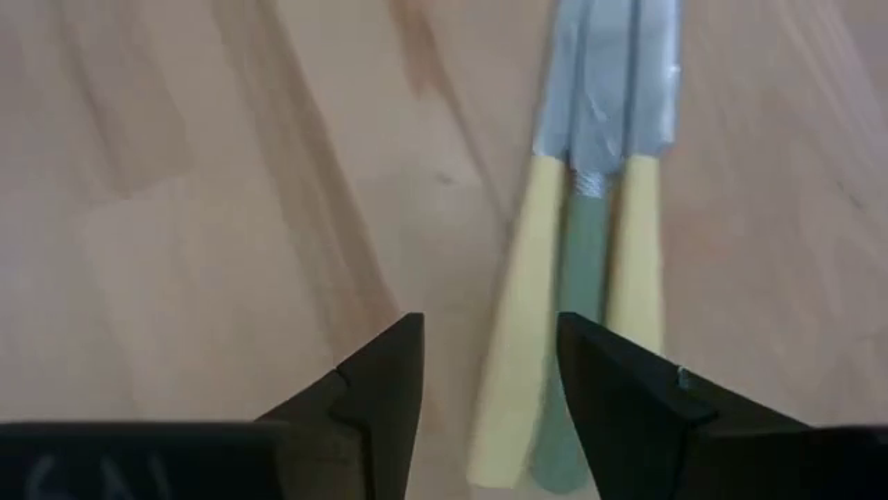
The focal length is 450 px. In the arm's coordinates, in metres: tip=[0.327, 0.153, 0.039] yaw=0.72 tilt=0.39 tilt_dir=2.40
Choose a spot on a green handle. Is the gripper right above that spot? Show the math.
Green handle: pixel (559, 470)
Going straight down, the gripper lands at: (482, 309)
Error right in the picture ≈ 0.026 m
Error up in the picture ≈ -0.054 m
Picture right, in the arm's axes = (cos(yaw), sin(yaw)) = (cos(0.72), sin(0.72)) = (0.752, 0.659)
Picture up, in the arm's axes = (-sin(yaw), cos(yaw)) = (-0.659, 0.752)
Move = error right · picture right + error up · picture up = 0.026 · (0.752, 0.659) + (-0.054) · (-0.659, 0.752) = (0.055, -0.023) m
New position = tip + move = (0.327, 0.153) + (0.055, -0.023) = (0.382, 0.130) m
Distance to move = √(0.055² + (-0.023)²) = 0.060 m
Lined up (within 0.02 m)? 0.060 ≥ 0.02, so no
